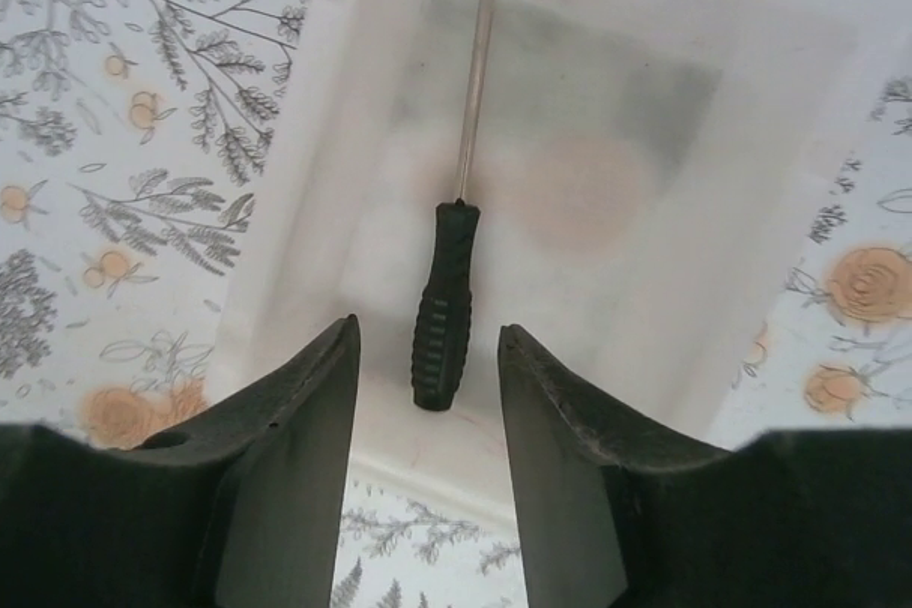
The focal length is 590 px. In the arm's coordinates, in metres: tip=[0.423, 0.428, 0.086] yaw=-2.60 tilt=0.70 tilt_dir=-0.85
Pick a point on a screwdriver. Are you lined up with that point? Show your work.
Screwdriver: at (456, 224)
Spot straight below the gripper: (453, 285)
Error right in the picture: about 0.001 m
Error up in the picture: about 0.021 m
Picture right, in the arm's axes = (cos(yaw), sin(yaw)) = (cos(-2.60), sin(-2.60)) = (-0.857, -0.516)
Picture up, in the arm's axes = (-sin(yaw), cos(yaw)) = (0.516, -0.857)
Move = error right * picture right + error up * picture up = 0.001 * (-0.857, -0.516) + 0.021 * (0.516, -0.857) = (0.010, -0.019) m
New position = tip + move = (0.423, 0.428) + (0.010, -0.019) = (0.433, 0.409) m
Length of the move = sqrt(0.010^2 + (-0.019)^2) = 0.021 m
Lined up (within 0.02 m)? 0.021 >= 0.02, so no
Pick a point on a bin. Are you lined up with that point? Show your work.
Bin: at (794, 203)
Spot straight below the gripper: (453, 285)
Error right in the picture: about 0.114 m
Error up in the picture: about 0.030 m
Picture right, in the arm's axes = (cos(yaw), sin(yaw)) = (cos(-2.60), sin(-2.60)) = (-0.857, -0.516)
Picture up, in the arm's axes = (-sin(yaw), cos(yaw)) = (0.516, -0.857)
Move = error right * picture right + error up * picture up = 0.114 * (-0.857, -0.516) + 0.030 * (0.516, -0.857) = (-0.082, -0.085) m
New position = tip + move = (0.423, 0.428) + (-0.082, -0.085) = (0.341, 0.343) m
Length of the move = sqrt((-0.082)^2 + (-0.085)^2) = 0.118 m
Lined up (within 0.02 m)? 0.118 >= 0.02, so no
